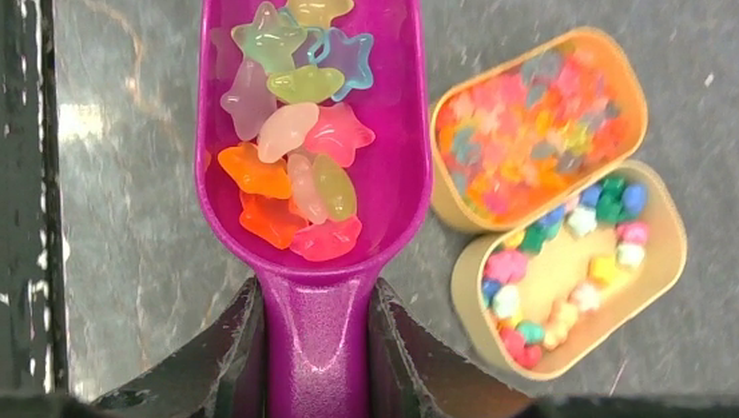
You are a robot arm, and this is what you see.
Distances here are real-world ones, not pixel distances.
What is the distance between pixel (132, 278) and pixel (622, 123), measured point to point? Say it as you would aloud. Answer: fifteen inches
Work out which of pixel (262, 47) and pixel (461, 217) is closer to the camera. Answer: pixel (262, 47)
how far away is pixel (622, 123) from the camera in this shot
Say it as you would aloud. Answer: eighteen inches
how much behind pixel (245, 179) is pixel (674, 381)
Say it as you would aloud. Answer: fourteen inches
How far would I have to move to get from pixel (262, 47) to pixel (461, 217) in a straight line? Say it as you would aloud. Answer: ten inches
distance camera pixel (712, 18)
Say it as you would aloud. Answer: twenty-two inches
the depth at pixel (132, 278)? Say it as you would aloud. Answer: thirteen inches
